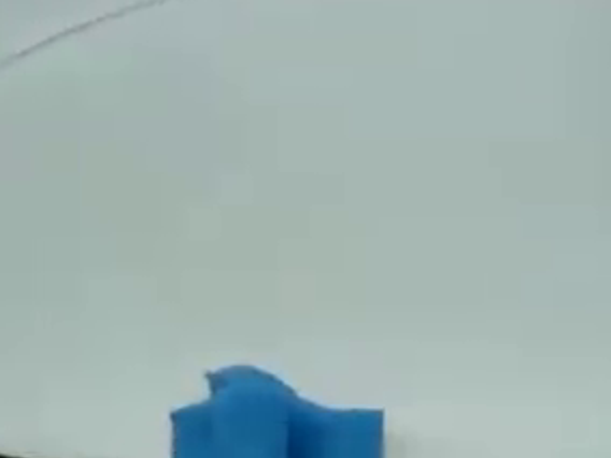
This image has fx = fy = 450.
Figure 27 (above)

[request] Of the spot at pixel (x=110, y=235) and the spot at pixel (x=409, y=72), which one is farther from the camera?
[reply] the spot at pixel (x=409, y=72)
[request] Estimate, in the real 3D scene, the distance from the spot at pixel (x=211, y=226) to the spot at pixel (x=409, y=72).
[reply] 5.3 inches
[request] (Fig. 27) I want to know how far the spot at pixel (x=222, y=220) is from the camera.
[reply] 7.6 inches
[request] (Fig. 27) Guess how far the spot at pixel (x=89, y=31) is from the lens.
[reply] 14.1 inches
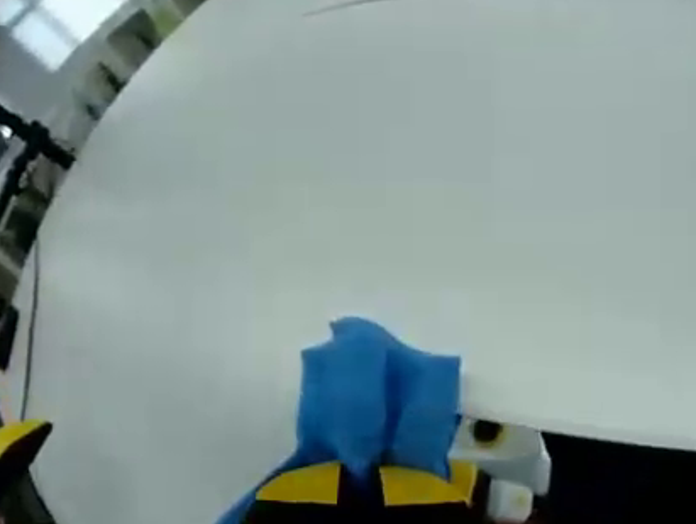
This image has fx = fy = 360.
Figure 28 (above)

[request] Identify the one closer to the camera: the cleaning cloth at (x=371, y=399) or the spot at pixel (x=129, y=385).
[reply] the cleaning cloth at (x=371, y=399)
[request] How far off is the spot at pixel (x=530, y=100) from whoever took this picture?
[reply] 7.1 inches
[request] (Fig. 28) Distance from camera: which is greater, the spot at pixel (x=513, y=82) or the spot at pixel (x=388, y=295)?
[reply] the spot at pixel (x=513, y=82)
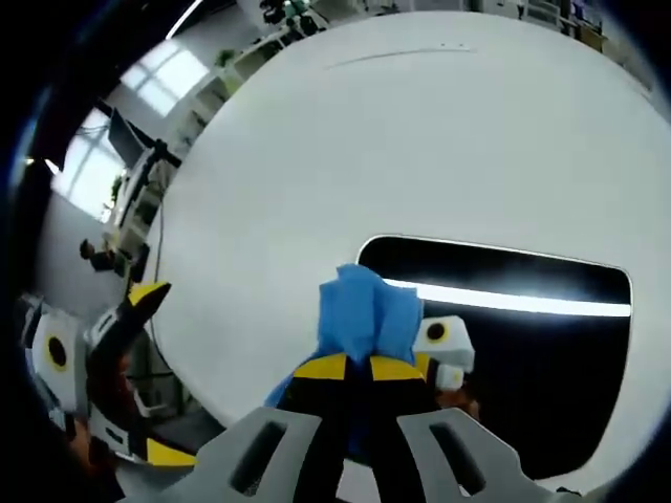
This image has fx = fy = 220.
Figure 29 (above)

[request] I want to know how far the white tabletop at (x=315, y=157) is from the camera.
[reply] 8.7 inches
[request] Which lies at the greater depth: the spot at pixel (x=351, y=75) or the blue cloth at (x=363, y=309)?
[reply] the spot at pixel (x=351, y=75)
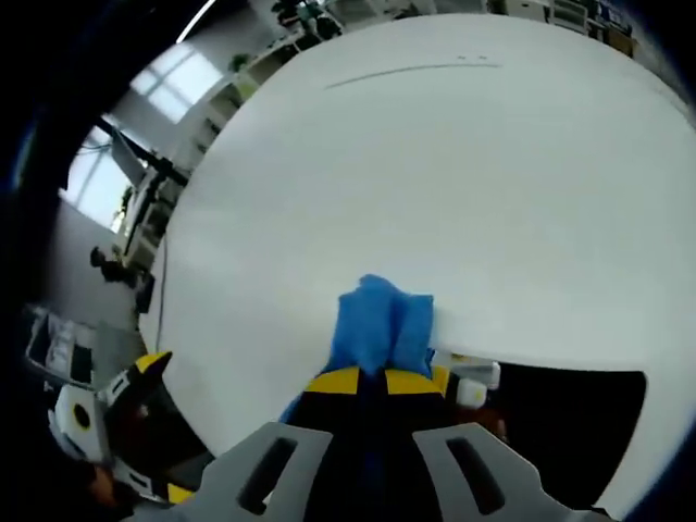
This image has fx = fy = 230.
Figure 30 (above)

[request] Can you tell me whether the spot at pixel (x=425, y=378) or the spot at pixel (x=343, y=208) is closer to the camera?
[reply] the spot at pixel (x=425, y=378)
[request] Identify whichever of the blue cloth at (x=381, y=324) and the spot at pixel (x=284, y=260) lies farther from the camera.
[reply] the spot at pixel (x=284, y=260)
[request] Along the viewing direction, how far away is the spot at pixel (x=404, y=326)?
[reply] 4.3 inches
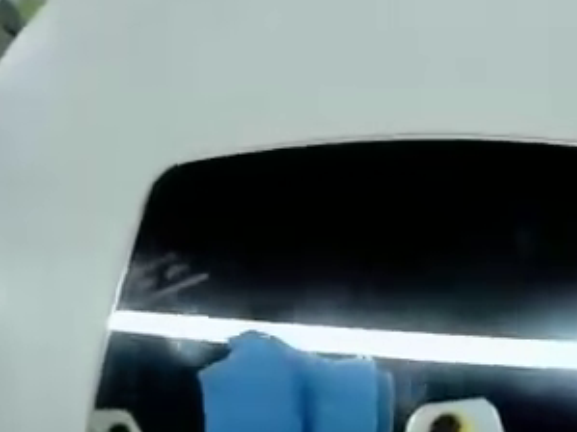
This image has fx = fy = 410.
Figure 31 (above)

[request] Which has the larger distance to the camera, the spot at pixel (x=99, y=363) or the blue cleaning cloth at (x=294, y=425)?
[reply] the spot at pixel (x=99, y=363)
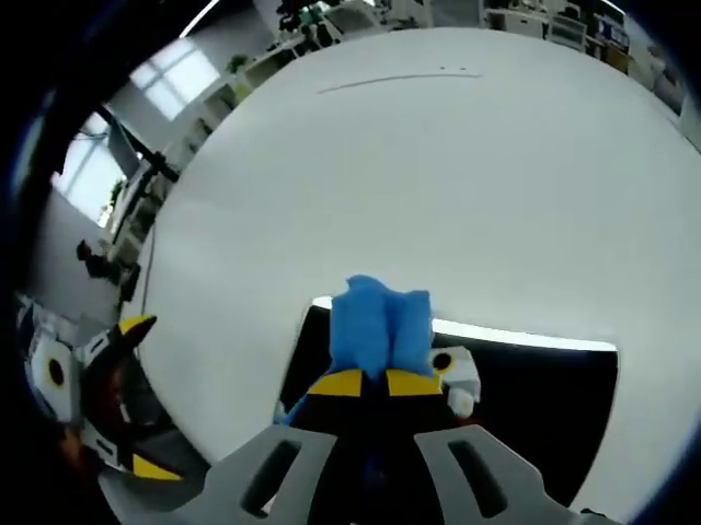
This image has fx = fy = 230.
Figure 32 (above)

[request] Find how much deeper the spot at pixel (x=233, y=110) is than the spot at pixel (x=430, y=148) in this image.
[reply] 15.4 inches
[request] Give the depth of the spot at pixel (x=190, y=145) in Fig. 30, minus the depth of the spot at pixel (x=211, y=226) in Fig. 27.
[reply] 120.7 inches
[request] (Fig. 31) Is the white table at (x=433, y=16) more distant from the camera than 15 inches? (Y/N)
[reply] N
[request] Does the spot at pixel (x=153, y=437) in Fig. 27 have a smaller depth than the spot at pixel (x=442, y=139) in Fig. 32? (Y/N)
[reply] Y
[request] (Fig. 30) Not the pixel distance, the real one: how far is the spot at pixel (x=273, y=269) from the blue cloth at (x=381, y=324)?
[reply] 5.4 inches
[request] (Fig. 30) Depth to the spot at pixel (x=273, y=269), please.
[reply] 8.2 inches
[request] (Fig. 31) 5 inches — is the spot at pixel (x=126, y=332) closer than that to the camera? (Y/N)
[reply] N
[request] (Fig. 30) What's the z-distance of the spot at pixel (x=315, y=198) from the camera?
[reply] 8.5 inches
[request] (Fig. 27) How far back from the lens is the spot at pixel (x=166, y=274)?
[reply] 7.1 inches
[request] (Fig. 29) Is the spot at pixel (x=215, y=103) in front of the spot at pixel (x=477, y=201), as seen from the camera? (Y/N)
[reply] N
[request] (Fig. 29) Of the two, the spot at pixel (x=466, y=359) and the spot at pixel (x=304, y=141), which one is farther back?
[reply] the spot at pixel (x=304, y=141)
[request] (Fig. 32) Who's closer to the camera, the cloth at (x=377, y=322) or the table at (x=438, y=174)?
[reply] the cloth
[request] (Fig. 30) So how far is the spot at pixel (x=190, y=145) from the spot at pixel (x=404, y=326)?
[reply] 209.8 inches
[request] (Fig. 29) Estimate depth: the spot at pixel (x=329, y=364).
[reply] 3.7 inches
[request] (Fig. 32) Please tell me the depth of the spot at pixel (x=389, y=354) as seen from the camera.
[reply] 4.3 inches
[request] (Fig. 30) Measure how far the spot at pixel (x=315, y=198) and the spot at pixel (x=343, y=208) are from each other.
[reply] 1.5 inches
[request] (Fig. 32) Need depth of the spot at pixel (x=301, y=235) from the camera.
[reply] 8.0 inches
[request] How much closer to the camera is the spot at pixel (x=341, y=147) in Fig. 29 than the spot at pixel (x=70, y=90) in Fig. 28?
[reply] 120.1 inches
